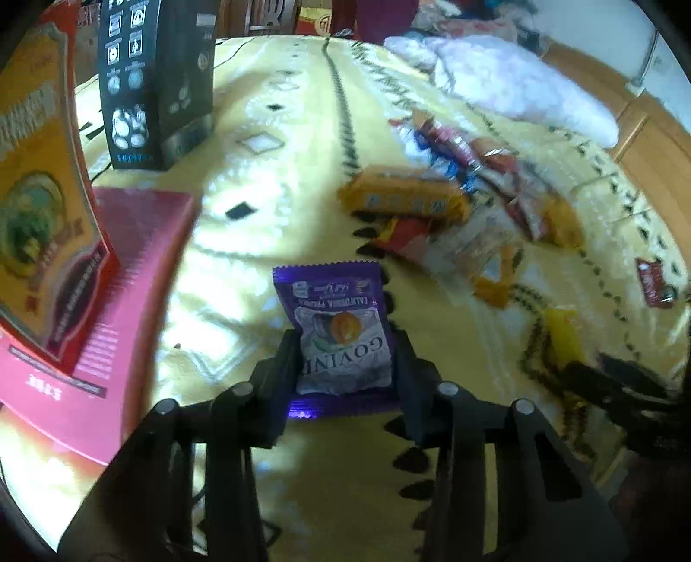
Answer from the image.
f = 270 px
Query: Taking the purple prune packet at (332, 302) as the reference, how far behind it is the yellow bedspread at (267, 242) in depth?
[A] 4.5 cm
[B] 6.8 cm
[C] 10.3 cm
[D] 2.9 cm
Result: A
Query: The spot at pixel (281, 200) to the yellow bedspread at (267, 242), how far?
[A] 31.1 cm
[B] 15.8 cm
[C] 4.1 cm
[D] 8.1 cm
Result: C
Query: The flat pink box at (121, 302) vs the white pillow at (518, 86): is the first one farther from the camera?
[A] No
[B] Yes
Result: A
